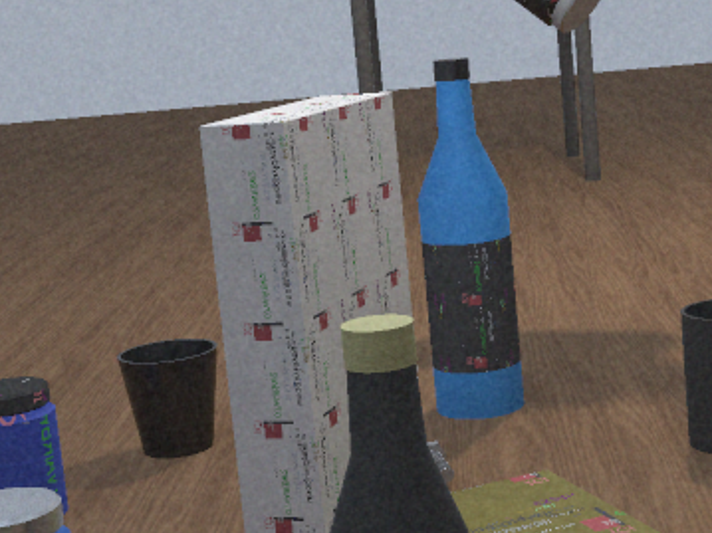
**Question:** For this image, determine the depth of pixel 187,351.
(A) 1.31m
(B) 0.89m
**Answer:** A

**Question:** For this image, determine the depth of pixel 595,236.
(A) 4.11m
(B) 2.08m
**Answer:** B

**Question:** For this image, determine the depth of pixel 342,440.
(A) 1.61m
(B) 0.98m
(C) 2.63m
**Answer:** B

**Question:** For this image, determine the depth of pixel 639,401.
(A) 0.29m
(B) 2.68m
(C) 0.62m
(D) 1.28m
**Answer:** D

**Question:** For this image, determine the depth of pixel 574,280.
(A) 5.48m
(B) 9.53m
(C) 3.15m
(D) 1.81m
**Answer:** D

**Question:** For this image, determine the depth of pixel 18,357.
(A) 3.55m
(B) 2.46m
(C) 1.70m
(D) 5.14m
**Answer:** C

